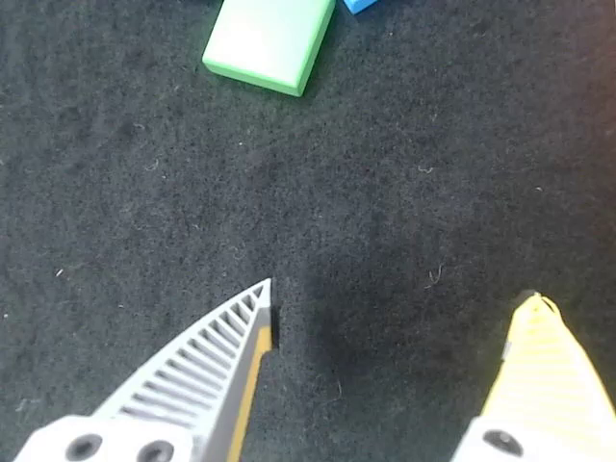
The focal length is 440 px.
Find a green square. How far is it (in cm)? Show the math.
Location: (270, 43)
Endpoints: (216, 19), (318, 50)
Span in pixels = sqrt((318 - 216)^2 + (50 - 19)^2) = 107 px
True span: about 3.6 cm
Distance from the camera = focal length * true span / span in pixels = 440 * 3.6 / 107 = 14.8 cm
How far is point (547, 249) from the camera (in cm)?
12.7
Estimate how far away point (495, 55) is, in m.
0.136
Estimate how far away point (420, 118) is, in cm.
13.8
